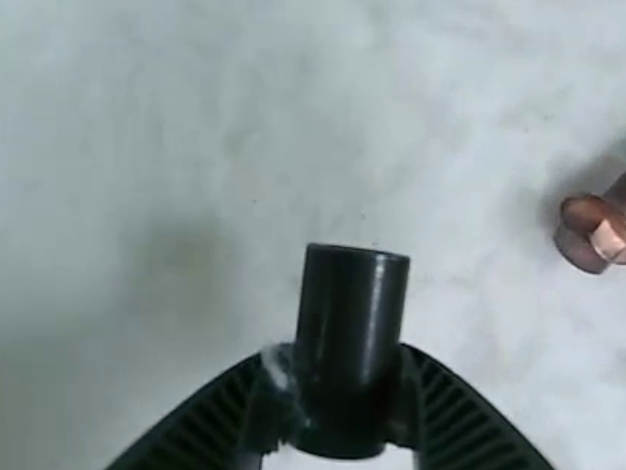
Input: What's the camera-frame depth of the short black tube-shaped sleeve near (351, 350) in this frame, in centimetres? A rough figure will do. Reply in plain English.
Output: Measured from the camera, the short black tube-shaped sleeve near (351, 350) is 11 centimetres away.
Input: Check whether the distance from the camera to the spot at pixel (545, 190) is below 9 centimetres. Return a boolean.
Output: false
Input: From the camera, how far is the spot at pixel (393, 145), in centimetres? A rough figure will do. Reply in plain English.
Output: The estimated depth of the spot at pixel (393, 145) from the camera is 15 centimetres.
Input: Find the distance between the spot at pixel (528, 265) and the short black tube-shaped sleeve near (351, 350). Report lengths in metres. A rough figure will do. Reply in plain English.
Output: The 3D distance between the spot at pixel (528, 265) and the short black tube-shaped sleeve near (351, 350) comes to 0.06 metres.
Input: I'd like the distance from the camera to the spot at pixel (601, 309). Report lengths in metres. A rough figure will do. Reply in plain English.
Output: Measured from the camera, the spot at pixel (601, 309) is 0.15 metres away.
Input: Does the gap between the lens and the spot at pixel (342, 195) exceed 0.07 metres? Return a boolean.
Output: true
